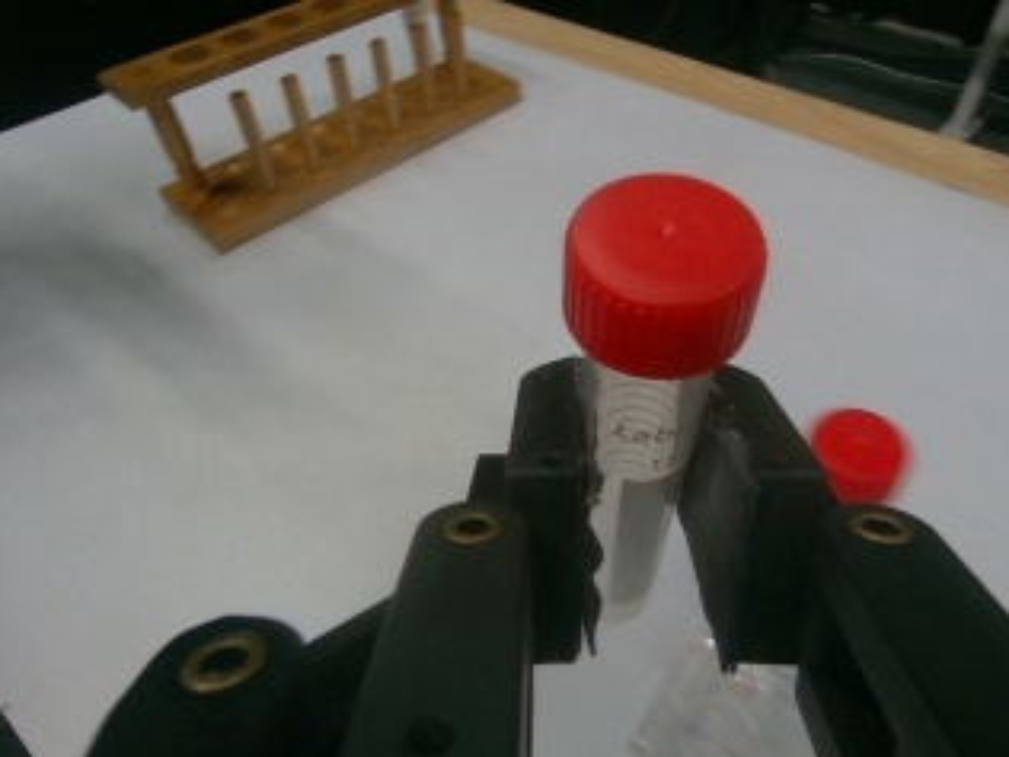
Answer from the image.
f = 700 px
width of the red cap at (665, 247) (m):
0.018
the red cap at (665, 247) distance to camera (m):
0.064
